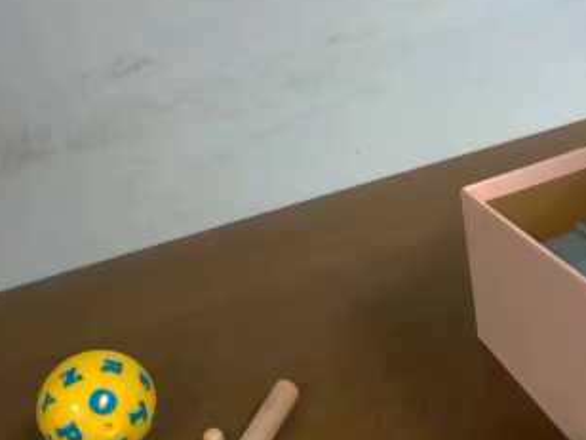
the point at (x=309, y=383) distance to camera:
37.9 cm.
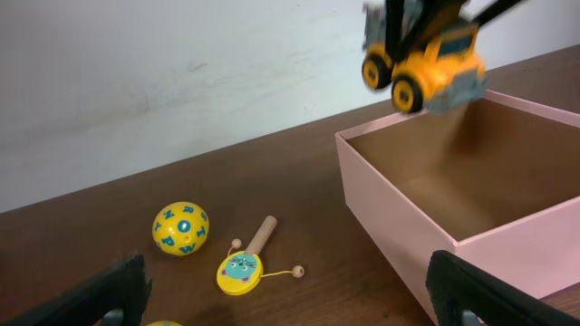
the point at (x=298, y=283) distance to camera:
29.3 cm.
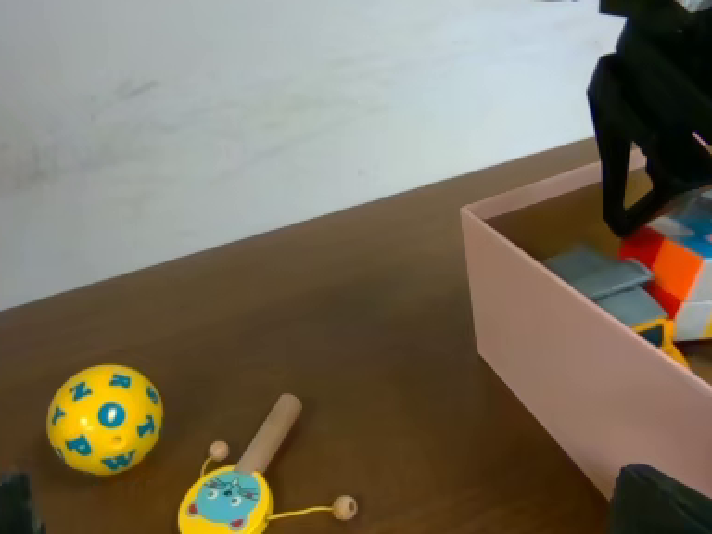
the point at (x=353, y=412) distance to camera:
36.3 cm.
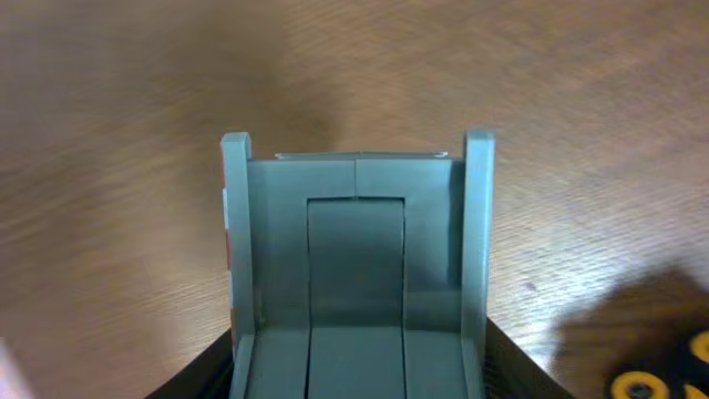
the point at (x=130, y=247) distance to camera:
19.9 cm.
